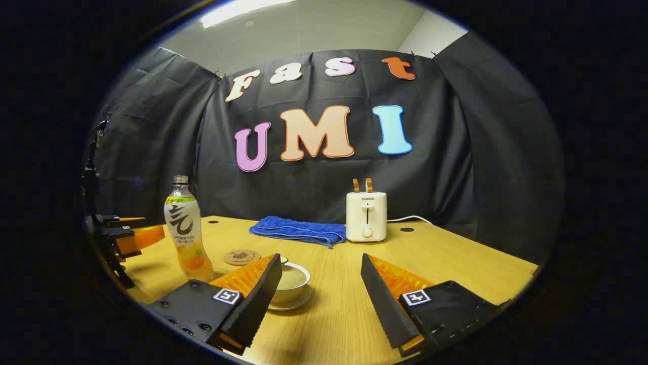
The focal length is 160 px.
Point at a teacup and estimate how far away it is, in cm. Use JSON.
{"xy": [293, 280], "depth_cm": 17.6}
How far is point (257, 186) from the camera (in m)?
0.816
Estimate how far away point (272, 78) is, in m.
0.932
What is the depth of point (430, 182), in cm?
62.0
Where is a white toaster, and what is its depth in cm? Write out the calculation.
Pixel: (366, 216)
Opposite edges: (346, 216), (387, 216)
Size in the image = 387 - 346 = 41 px
Physical size ≈ 11.6 cm
Depth = focal length * physical size / size in the image = 160 * 11.6 / 41 = 45.3 cm
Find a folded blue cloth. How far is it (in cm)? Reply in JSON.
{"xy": [296, 230], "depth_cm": 49.1}
